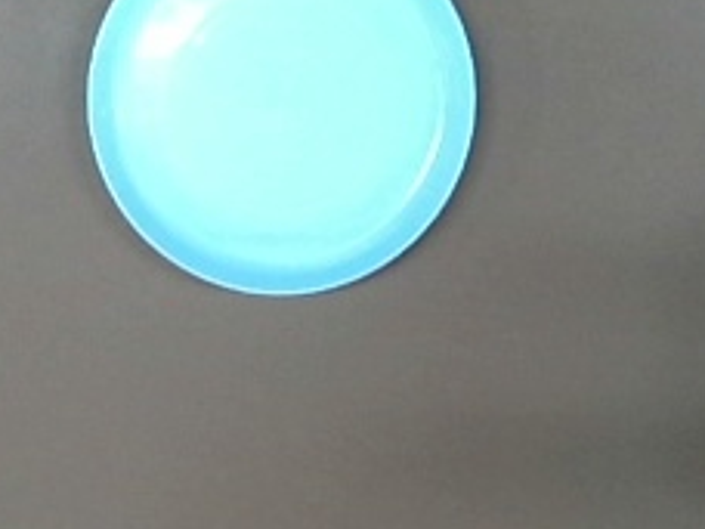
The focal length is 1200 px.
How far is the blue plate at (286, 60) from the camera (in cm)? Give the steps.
Real size ≈ 18.5 cm
Edge pixels: (88, 98), (474, 98)
Apparent size = 474 − 88 = 386 px
Distance = focal length × real size ÷ apparent size = 1200 × 18.5 ÷ 386 = 57.5 cm
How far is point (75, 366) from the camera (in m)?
0.62
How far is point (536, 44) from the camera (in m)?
0.58
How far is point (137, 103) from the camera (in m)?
0.59
